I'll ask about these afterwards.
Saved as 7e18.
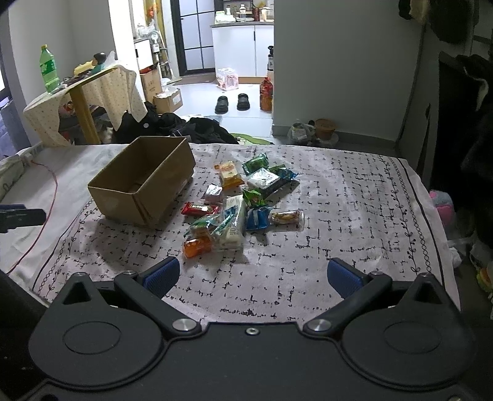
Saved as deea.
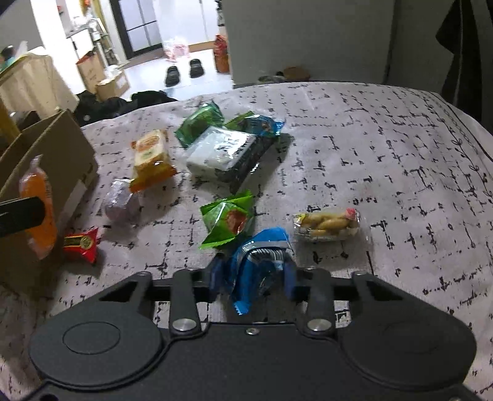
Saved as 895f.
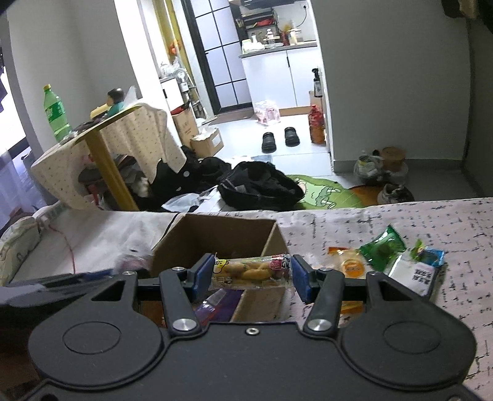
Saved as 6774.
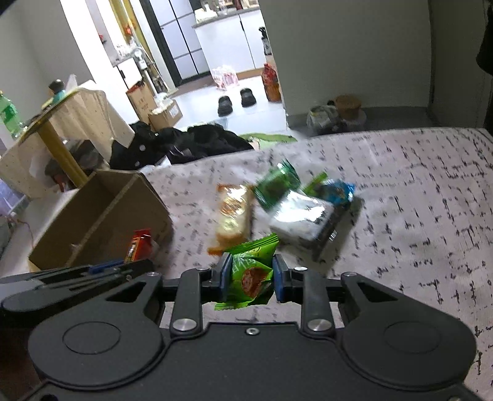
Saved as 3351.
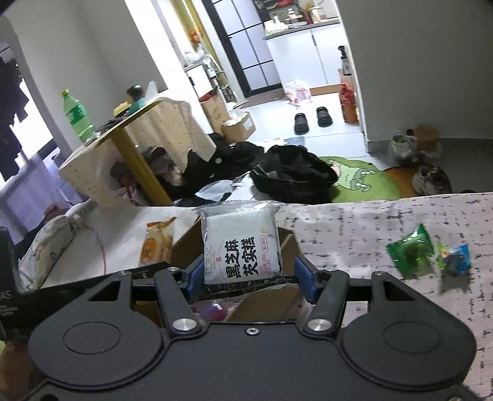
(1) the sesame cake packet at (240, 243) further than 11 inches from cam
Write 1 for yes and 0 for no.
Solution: 0
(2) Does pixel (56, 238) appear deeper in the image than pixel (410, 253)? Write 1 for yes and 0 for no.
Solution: 1
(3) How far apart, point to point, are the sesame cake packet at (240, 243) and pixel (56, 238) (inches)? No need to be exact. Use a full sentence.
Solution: The 3D distance between the sesame cake packet at (240, 243) and pixel (56, 238) comes to 38 inches.
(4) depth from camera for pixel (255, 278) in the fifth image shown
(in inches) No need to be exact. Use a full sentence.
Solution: Seen from the camera, pixel (255, 278) in the fifth image shown lies at a depth of 5 inches.
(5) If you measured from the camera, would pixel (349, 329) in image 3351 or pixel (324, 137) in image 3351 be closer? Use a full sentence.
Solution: Of pixel (349, 329) in image 3351 and pixel (324, 137) in image 3351, nearest the camera position is pixel (349, 329) in image 3351.
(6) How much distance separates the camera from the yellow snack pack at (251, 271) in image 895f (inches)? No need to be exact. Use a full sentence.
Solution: The camera is separated from the yellow snack pack at (251, 271) in image 895f by 5 inches.
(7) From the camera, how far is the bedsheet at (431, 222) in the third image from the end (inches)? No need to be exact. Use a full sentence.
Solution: The z-distance from the camera to the bedsheet at (431, 222) in the third image from the end is 12 inches.
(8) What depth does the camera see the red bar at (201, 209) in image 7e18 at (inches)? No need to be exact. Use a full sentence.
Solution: As far as I can tell, the red bar at (201, 209) in image 7e18 is 18 inches from the camera.
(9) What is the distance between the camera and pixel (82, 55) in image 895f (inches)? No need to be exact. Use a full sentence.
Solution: The image puts pixel (82, 55) in image 895f at a depth of 43 inches.
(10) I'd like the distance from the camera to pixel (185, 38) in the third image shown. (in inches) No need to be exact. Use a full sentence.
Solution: Relative to the camera, pixel (185, 38) in the third image shown sits at a depth of 94 inches.
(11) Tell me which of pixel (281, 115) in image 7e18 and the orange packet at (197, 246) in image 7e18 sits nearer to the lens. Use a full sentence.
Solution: Comparing how far pixel (281, 115) in image 7e18 and the orange packet at (197, 246) in image 7e18 are from the camera, the nearer is the orange packet at (197, 246) in image 7e18.
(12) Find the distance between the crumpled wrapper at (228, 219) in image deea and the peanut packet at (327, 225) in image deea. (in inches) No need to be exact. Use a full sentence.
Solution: In the real scene, the crumpled wrapper at (228, 219) in image deea and the peanut packet at (327, 225) in image deea are separated by 3 inches, point to point.
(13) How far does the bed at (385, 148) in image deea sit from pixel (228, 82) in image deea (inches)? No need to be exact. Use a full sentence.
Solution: The distance from pixel (228, 82) in image deea to the bed at (385, 148) in image deea is 54 inches.
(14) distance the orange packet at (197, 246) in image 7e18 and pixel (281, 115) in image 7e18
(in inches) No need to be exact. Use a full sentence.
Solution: A string stretched from the orange packet at (197, 246) in image 7e18 to pixel (281, 115) in image 7e18 would measure 51 inches.
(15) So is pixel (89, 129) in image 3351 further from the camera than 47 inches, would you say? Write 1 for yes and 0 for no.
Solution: 0
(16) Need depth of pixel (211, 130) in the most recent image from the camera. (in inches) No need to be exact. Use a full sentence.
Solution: The distance from the camera to pixel (211, 130) in the most recent image is 67 inches.
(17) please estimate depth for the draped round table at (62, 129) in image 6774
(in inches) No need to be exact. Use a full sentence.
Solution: The draped round table at (62, 129) in image 6774 lies at roughly 35 inches from the camera.
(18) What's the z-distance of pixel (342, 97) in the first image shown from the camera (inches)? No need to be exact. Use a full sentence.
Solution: Relative to the camera, pixel (342, 97) in the first image shown sits at a depth of 51 inches.
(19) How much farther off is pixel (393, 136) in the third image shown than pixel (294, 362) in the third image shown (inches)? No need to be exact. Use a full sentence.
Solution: The depth of pixel (393, 136) in the third image shown exceeds that of pixel (294, 362) in the third image shown by 41 inches.
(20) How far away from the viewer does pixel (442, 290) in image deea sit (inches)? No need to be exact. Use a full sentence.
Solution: Pixel (442, 290) in image deea is at a depth of 5 inches.
